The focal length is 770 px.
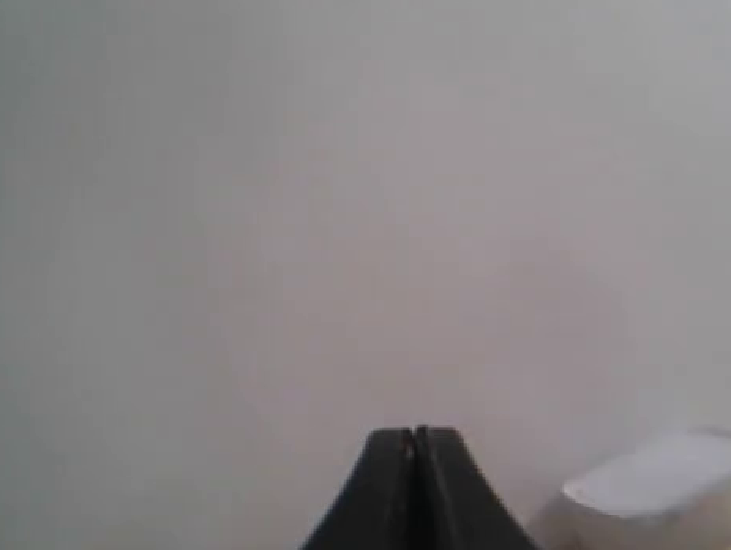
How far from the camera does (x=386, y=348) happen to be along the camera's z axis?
2.298ft

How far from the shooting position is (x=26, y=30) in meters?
0.61

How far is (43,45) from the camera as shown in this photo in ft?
2.00

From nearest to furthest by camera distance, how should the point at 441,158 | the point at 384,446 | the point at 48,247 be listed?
the point at 384,446 → the point at 48,247 → the point at 441,158

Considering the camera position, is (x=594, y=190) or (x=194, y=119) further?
(x=594, y=190)

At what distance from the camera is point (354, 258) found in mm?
690

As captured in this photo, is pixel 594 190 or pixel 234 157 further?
pixel 594 190

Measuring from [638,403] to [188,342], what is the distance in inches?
17.92

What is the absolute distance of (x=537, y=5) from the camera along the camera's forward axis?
74.7cm

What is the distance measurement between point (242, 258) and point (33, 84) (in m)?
0.20

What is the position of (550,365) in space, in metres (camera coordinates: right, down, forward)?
(0.182, 0.089, 0.755)

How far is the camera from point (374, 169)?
695mm

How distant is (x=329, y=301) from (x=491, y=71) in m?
0.27

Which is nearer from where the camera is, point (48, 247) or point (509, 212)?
point (48, 247)

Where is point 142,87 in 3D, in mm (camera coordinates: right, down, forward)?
(-177, -149, 633)

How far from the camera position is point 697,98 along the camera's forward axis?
805 mm

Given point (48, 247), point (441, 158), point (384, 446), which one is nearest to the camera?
point (384, 446)

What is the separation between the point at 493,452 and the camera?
2.420 feet

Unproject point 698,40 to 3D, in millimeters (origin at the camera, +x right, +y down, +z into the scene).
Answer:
(349, -246, 805)

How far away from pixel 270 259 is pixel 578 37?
37.8 centimetres

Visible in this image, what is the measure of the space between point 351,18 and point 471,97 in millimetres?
131

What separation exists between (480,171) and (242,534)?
1.269ft

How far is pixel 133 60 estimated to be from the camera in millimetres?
630
